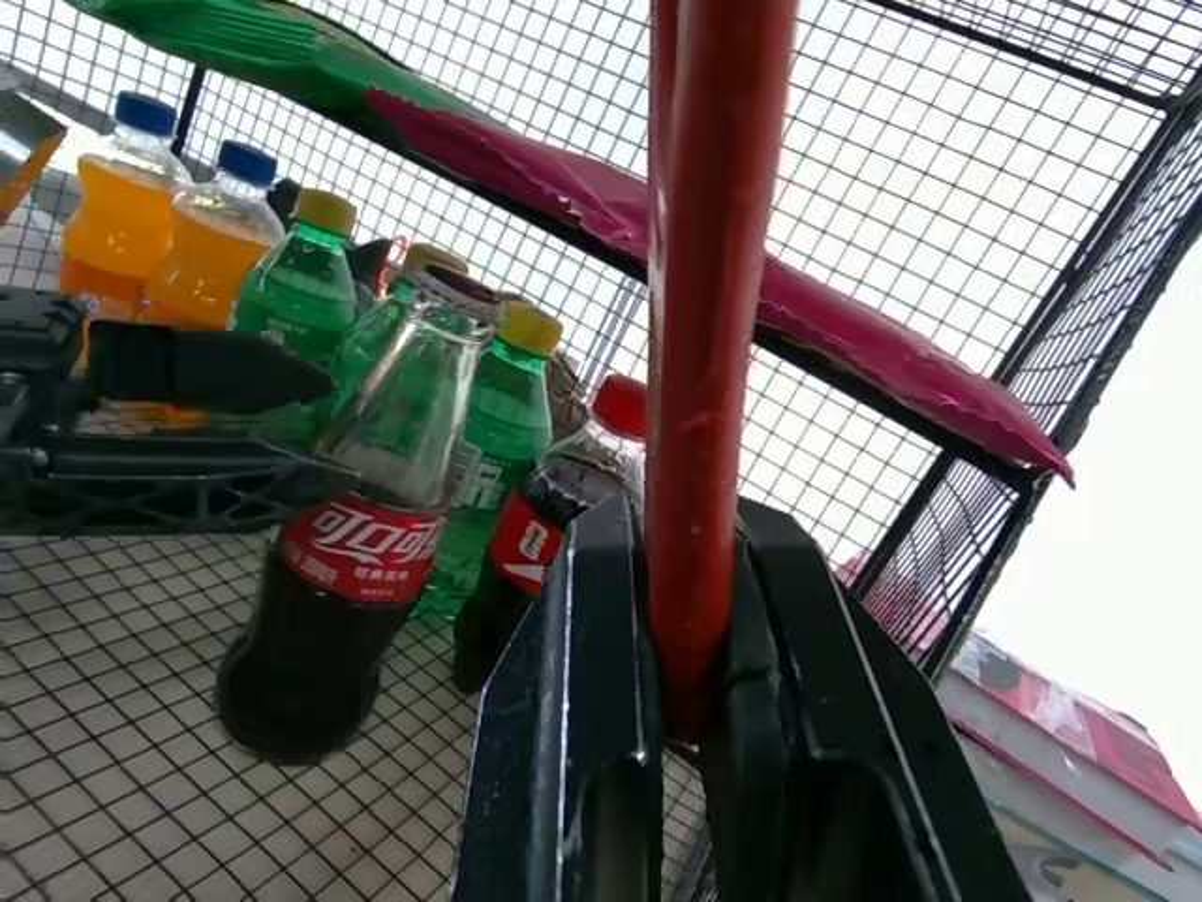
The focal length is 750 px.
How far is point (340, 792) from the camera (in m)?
0.262
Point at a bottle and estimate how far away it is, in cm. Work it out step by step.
Pixel: (348, 583)
Opposite edges: (266, 757), (456, 305)
Size in the image = √((456 - 266)² + (757 - 305)²) = 490 px
Actual size ≈ 17.1 cm
Depth = focal length × actual size / size in the image = 750 × 17.1 / 490 = 26.2 cm
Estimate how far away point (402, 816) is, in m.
0.265
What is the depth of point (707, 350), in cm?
5.8
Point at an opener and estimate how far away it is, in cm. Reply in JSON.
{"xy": [707, 339], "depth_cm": 5.8}
